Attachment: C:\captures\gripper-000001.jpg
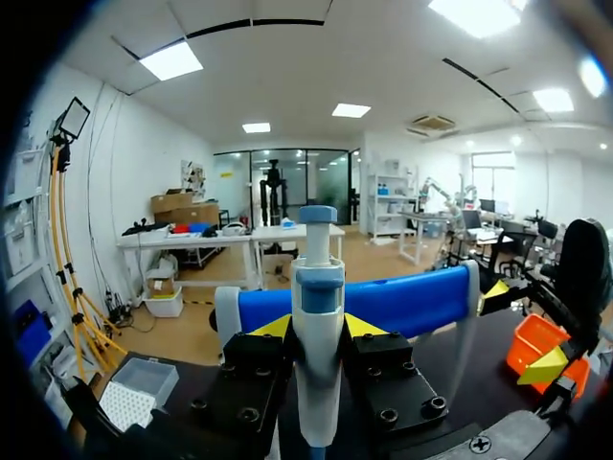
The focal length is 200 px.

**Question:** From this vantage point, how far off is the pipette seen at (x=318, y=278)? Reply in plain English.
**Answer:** Looks like 0.09 m.

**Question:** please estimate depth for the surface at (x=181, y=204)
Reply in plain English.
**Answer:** 2.76 m.

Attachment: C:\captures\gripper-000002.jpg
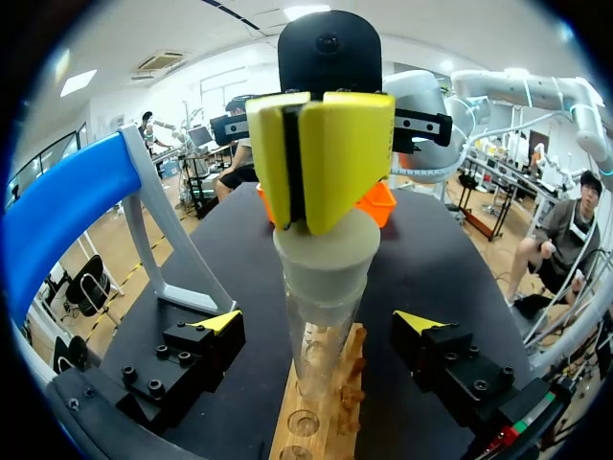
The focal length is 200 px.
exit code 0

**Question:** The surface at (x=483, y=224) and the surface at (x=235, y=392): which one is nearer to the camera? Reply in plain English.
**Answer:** The surface at (x=235, y=392) is closer.

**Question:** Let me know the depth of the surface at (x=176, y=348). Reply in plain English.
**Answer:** 0.06 m, roughly.

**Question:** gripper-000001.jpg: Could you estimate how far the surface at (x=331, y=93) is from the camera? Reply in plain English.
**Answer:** The depth is 2.52 m.

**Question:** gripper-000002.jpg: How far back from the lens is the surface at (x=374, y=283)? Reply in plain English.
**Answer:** Close to 0.32 m.

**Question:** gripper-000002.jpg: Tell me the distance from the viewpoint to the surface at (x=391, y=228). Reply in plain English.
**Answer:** The depth is 0.45 m.

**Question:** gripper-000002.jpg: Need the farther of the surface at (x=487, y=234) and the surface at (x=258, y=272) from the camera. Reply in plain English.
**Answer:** The surface at (x=487, y=234), I'd say.

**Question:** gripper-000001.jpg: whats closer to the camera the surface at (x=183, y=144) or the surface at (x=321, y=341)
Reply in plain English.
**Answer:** The surface at (x=321, y=341), I think.

